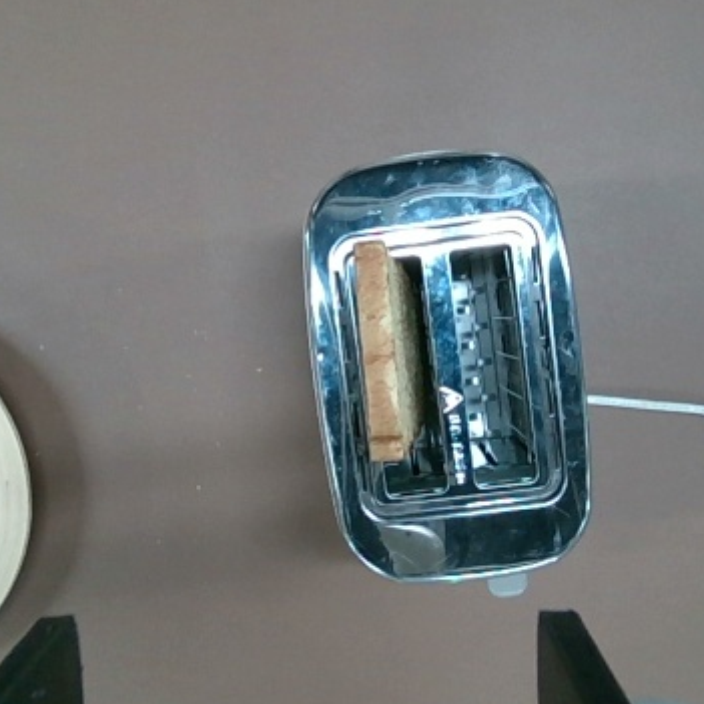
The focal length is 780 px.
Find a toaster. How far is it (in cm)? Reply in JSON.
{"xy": [484, 490], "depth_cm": 45.1}
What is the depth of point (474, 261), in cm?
46.5
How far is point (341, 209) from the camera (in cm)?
44.5
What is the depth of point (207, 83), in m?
0.625
